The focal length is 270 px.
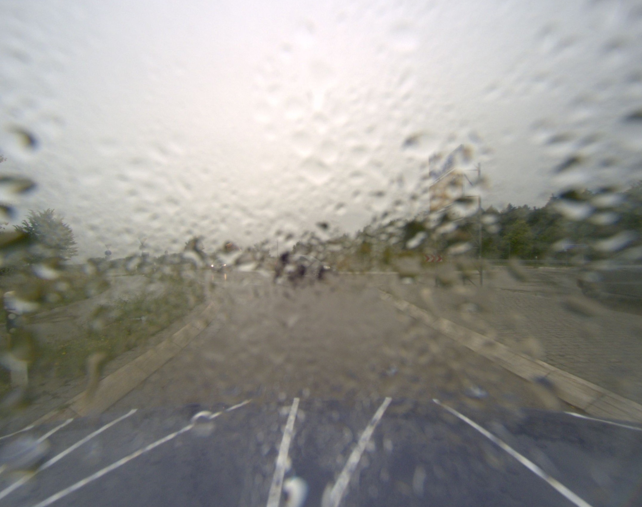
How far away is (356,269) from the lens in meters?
21.0

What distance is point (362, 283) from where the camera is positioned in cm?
1381

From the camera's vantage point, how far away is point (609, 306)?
829 cm

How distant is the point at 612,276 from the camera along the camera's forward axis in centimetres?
864

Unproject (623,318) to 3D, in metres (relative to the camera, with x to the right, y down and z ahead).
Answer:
(6.07, 1.32, 6.06)

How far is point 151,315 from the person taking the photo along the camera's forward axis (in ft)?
19.0

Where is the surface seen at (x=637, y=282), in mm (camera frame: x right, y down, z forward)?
(8143, 783, 7821)

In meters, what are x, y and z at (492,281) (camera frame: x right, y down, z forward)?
(8.68, 1.45, 14.83)

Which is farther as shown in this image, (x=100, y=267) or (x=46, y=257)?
(x=100, y=267)

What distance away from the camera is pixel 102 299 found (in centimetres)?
895

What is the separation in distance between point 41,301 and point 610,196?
219 ft

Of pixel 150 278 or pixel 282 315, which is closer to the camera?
pixel 282 315

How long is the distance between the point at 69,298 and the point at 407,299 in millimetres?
11154

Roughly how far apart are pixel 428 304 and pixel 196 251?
1773 inches

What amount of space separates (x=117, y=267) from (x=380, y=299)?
5516 cm

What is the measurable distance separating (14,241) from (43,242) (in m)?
19.3

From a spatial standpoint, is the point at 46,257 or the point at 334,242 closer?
the point at 46,257

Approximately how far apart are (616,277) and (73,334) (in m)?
13.7

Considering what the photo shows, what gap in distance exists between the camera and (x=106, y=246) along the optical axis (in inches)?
1064

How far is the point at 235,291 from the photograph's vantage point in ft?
38.4

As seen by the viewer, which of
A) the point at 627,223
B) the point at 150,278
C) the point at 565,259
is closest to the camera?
the point at 150,278

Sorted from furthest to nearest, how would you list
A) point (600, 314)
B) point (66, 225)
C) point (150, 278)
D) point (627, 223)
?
point (627, 223) → point (66, 225) → point (150, 278) → point (600, 314)

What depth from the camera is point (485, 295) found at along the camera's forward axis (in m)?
8.64
